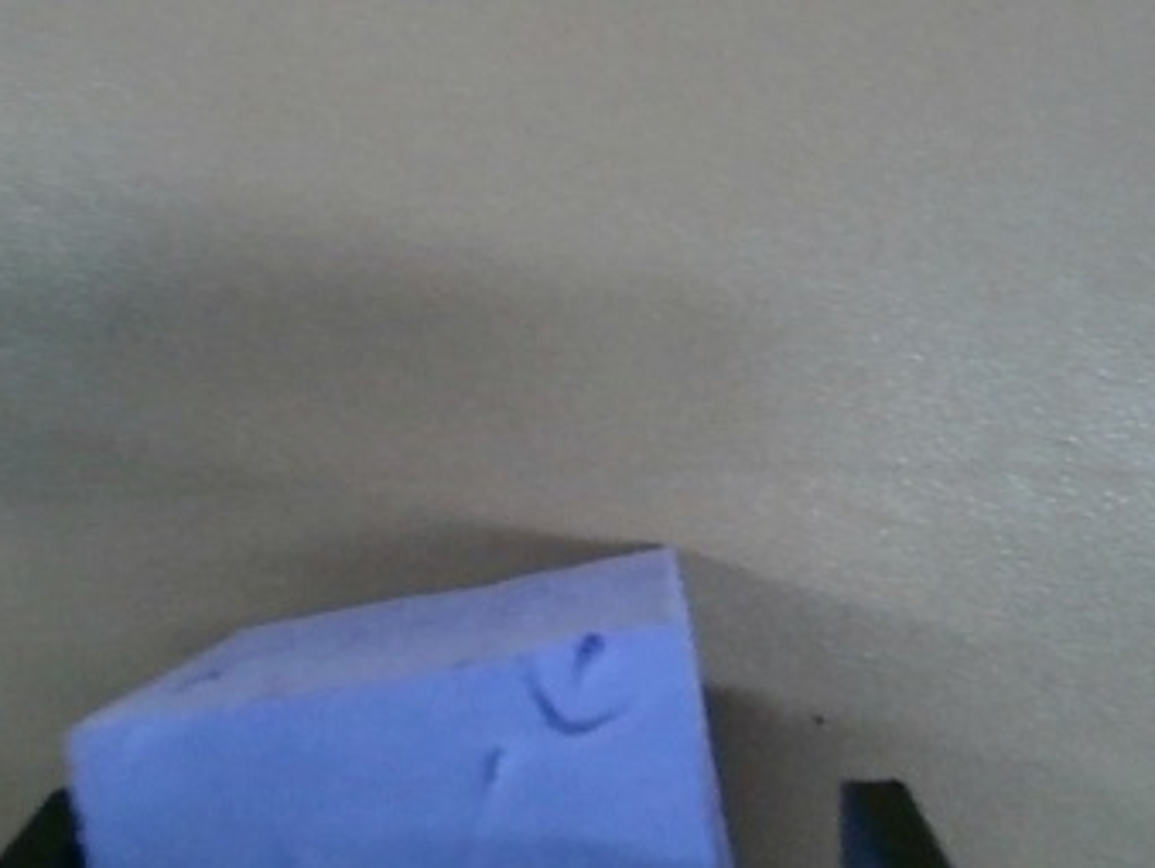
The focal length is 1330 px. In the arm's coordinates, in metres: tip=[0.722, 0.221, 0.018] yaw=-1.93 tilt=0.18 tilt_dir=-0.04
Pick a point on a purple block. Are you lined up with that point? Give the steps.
Purple block: at (408, 856)
Going straight down, the gripper lands at: (485, 811)
Error right in the picture: about -0.003 m
Error up in the picture: about 0.007 m, after correcting for the viewing angle (in raw pixels, the point is below the landing spot)
Picture right, in the arm's axes = (cos(yaw), sin(yaw)) = (cos(-1.93), sin(-1.93)) = (-0.352, -0.936)
Picture up, in the arm's axes = (-sin(yaw), cos(yaw)) = (0.936, -0.352)
Move = error right * picture right + error up * picture up = -0.003 * (-0.352, -0.936) + 0.007 * (0.936, -0.352) = (0.008, 0.000) m
Target = tip + move = (0.722, 0.221) + (0.008, 0.000) = (0.730, 0.221) m
Distance to move = sqrt(0.008^2 + 0.000^2) = 0.008 m
Lined up (within 0.02 m)? 0.008 < 0.02, so yes
